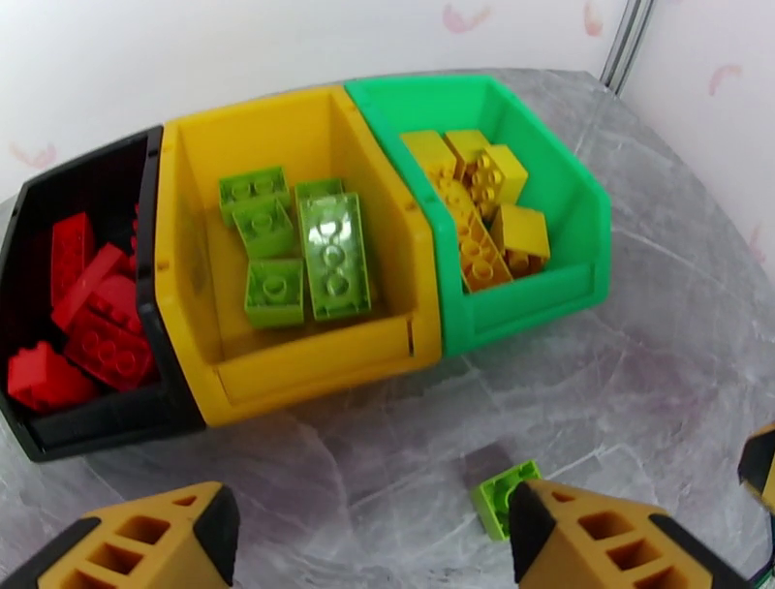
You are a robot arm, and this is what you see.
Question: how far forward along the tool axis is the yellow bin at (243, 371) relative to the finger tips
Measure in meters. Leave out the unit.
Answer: 0.081

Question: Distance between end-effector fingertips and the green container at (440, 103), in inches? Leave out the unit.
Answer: 10.6

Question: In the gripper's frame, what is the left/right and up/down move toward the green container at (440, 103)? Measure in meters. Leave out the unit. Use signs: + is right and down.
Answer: (0.046, -0.090)

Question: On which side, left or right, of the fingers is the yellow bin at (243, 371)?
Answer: left

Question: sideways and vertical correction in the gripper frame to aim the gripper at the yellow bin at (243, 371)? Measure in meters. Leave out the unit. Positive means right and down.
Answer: (-0.060, 0.021)

